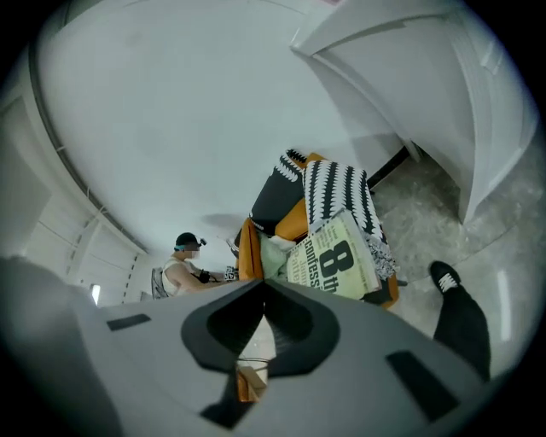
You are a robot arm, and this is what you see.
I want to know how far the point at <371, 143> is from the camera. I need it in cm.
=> 47.8
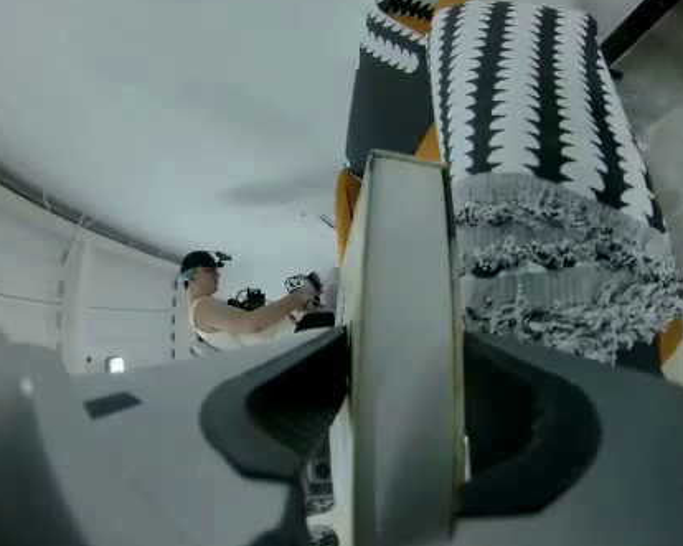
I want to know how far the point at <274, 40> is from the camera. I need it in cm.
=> 38.2
